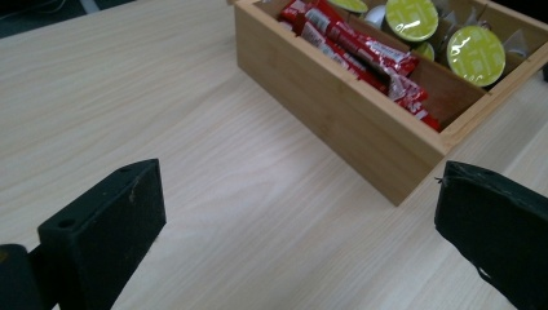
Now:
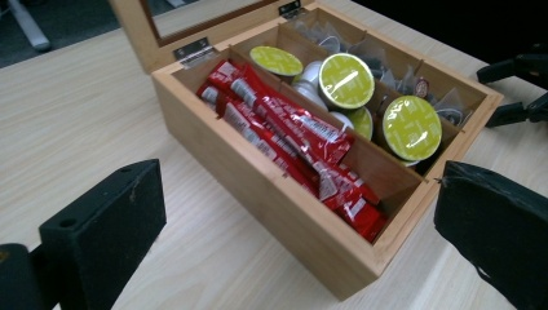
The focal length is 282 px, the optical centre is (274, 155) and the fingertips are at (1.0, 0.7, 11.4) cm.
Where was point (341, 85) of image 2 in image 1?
[406, 19]
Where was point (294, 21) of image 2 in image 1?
out of view
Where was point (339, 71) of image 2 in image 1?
[405, 6]
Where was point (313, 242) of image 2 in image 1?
[379, 140]
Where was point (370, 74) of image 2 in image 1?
[434, 11]
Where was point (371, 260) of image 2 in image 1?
[438, 143]
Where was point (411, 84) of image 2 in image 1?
[475, 25]
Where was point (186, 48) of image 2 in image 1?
out of view
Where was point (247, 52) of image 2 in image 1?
out of view
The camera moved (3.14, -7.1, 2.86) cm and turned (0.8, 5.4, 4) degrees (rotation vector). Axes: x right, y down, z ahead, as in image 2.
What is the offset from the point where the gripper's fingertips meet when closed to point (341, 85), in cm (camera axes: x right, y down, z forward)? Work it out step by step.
Same point in image 1: (406, 19)
Lens distortion: small
Without the rotation = (406, 19) rotated by (-0.8, -5.4, -4) degrees = (365, 21)
Disparity in y = 21 - 85 = -64 px
Pixels from centre = 21 - 155 = -134 px
Depth = (focal length * move down - pixels from centre * move ahead) / disparity = (282 * (-7.1) - (-134) * 2.86) / (-64) = (-2002.2 - (-383.24)) / (-64) = -1618.96 / (-64) = 25.3 cm
Right of the camera = (x - centre x) * depth / focal length = (341 - 274) * 25.3 / 282 = 6.0 cm
Down from the camera = (y - centre y) * depth / focal length = (85 - 155) * 25.3 / 282 = -6.3 cm
Offset = (right, down, depth) - fingertips = (6.0, -6.3, 25.3) - (1.0, 0.7, 11.4) = (5.0, -7.0, 13.9) cm
Would closing now pinch that exact spot? no
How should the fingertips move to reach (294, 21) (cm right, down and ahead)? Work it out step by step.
Same point in image 1: out of view, so can't triangulate
Depth ≈ 32.1 cm
Right of the camera = (x - centre x) * depth / focal length = (294 - 274) * 32.1 / 282 = 2.3 cm
Down from the camera = (y - centre y) * depth / focal length = (21 - 155) * 32.1 / 282 = -15.3 cm
Offset = (right, down, depth) - fingertips = (2.3, -15.3, 32.1) - (1.0, 0.7, 11.4) = (1.3, -16.0, 20.7) cm
Would closing now pinch that exact spot? no
